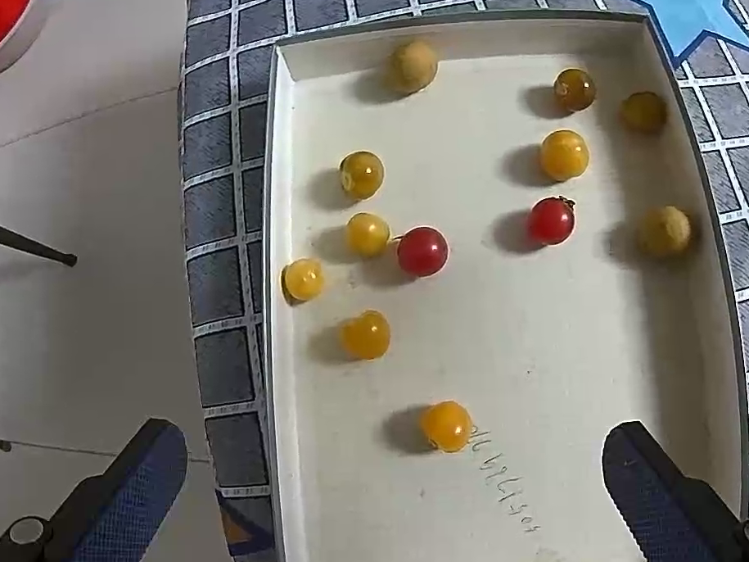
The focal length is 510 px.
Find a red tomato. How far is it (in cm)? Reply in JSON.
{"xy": [421, 249], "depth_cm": 22.4}
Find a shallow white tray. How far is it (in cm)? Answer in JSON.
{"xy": [576, 338], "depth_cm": 22.5}
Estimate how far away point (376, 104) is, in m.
0.267
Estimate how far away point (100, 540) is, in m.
0.068
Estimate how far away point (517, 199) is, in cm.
24.4
